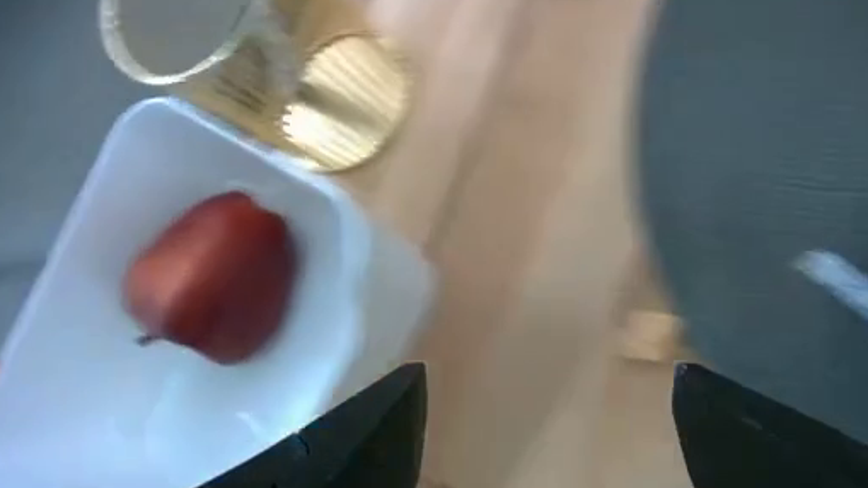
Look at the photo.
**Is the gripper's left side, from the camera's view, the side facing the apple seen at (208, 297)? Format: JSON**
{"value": "yes"}

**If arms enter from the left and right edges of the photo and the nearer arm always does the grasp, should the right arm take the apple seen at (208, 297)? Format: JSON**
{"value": "no"}

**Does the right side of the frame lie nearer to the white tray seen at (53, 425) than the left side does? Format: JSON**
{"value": "no"}

